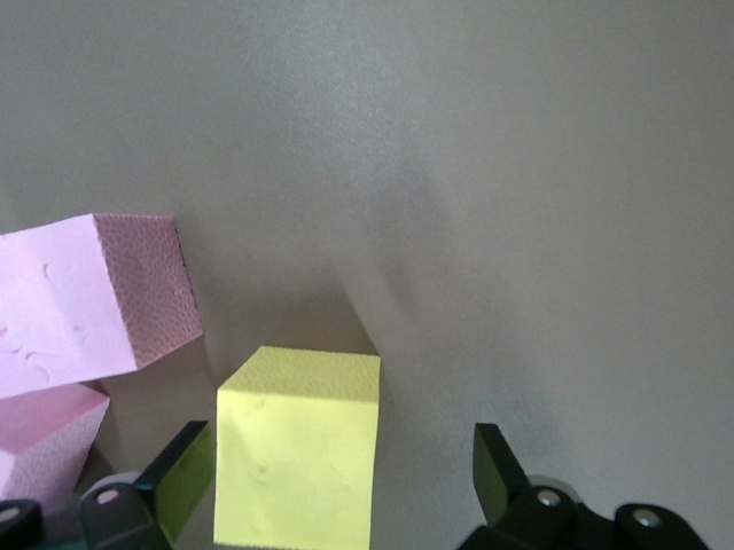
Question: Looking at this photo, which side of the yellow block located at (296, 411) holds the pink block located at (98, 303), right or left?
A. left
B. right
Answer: A

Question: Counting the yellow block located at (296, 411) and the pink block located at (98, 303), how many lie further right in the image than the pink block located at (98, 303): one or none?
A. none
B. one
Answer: B

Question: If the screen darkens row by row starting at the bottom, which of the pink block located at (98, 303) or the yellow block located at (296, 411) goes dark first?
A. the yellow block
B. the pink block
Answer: A

